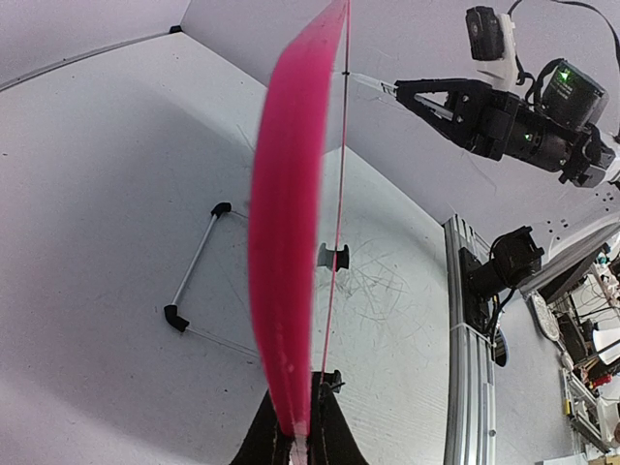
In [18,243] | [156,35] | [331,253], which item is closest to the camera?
[18,243]

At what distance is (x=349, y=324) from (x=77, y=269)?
0.953 ft

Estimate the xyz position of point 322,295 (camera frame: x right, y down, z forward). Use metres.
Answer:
(0.023, 0.079, 0.371)

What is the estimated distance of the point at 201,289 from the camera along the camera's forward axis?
0.297 metres

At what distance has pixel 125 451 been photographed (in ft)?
0.575

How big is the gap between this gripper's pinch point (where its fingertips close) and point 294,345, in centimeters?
5.4

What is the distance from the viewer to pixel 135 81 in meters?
0.417

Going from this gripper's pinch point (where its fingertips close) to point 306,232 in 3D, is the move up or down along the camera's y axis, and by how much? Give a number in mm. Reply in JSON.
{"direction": "up", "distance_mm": 51}

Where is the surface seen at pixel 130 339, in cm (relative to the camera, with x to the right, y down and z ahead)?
(-13.8, 9.1, 23.1)

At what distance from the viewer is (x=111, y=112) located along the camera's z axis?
358 mm

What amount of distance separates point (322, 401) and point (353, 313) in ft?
1.031

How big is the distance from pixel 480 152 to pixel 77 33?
56.6 centimetres

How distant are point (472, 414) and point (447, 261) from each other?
0.307 metres

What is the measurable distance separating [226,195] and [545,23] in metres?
0.638

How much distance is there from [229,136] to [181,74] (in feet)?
0.527

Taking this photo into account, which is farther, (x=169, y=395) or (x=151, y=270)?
(x=151, y=270)

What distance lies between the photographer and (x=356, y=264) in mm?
439

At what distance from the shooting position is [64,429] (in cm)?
15.9

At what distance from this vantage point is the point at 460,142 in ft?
0.922

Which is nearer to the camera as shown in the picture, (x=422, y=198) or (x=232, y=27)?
(x=232, y=27)

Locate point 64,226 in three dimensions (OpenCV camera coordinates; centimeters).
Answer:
(-21.7, 0.0, 24.9)

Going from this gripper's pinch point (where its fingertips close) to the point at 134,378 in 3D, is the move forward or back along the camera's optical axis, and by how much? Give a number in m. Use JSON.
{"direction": "forward", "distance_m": 0.121}

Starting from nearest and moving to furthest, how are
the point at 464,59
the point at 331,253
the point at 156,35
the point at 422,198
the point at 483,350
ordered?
the point at 331,253 → the point at 483,350 → the point at 464,59 → the point at 156,35 → the point at 422,198

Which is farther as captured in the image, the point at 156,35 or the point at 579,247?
the point at 156,35

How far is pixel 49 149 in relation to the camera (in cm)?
27.8

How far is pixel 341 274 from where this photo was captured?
41.1 centimetres

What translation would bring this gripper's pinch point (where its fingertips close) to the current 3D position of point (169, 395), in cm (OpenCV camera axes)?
(-10.5, 8.1, 12.8)
